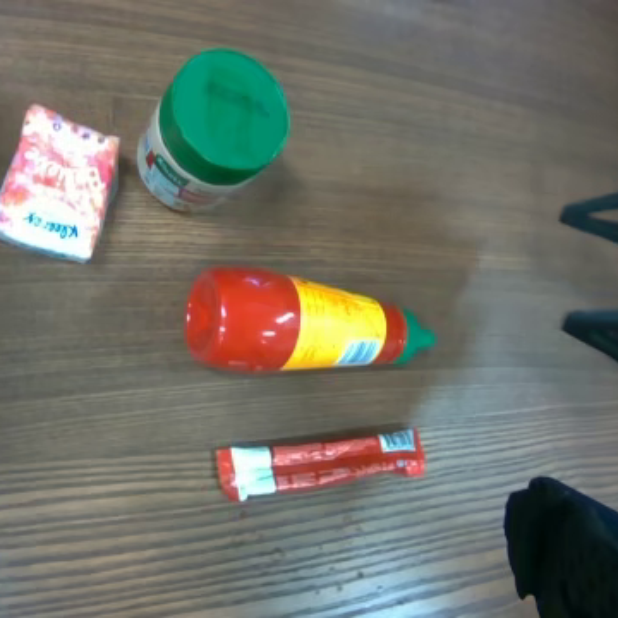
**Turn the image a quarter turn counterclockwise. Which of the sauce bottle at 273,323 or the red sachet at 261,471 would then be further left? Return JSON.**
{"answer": "the sauce bottle"}

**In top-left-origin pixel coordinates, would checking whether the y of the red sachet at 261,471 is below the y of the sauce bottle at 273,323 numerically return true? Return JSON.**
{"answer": "no"}

